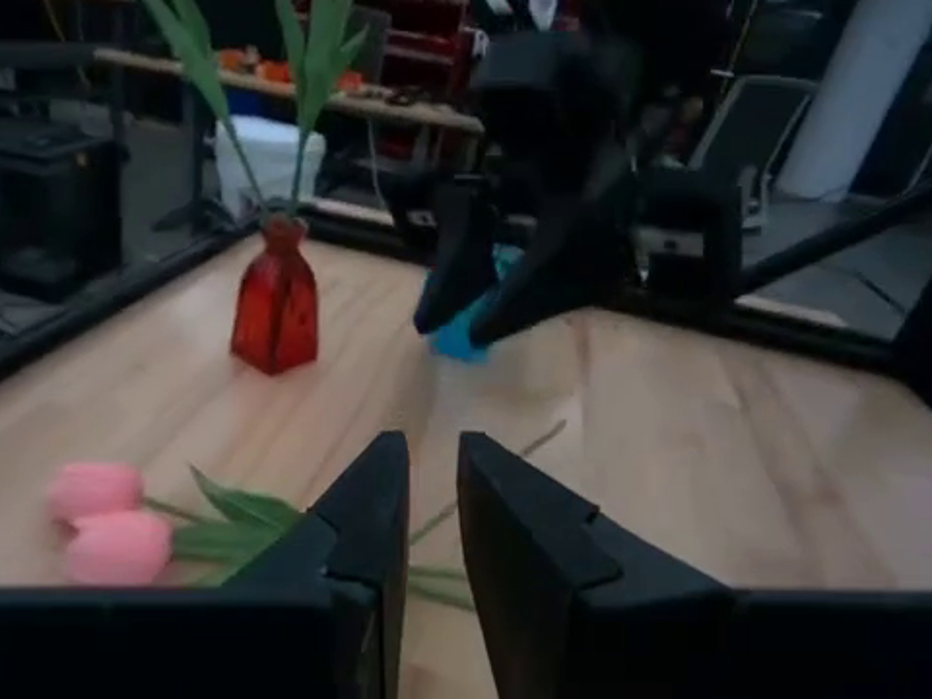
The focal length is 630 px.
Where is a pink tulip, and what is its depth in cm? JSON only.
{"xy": [119, 544], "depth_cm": 29.3}
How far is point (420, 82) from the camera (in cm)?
340.7
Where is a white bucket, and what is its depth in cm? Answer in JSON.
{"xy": [266, 136], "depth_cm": 247.5}
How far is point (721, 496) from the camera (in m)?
0.426
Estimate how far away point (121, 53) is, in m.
2.901
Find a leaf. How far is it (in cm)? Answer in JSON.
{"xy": [249, 507], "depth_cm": 33.7}
